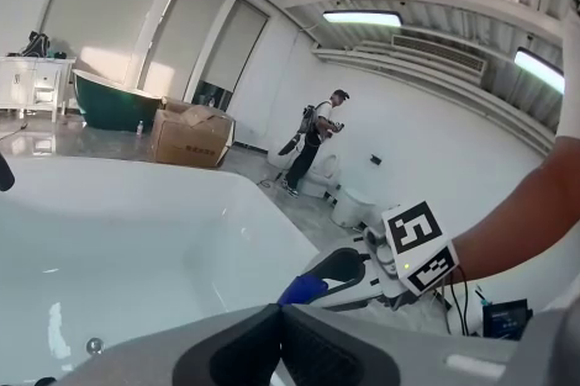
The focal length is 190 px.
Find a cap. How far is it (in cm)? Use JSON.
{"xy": [301, 290], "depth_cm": 23.1}
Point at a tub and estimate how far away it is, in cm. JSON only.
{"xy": [132, 234], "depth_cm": 68.3}
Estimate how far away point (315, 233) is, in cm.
223.8
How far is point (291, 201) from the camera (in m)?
2.691
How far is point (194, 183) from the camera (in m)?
0.769
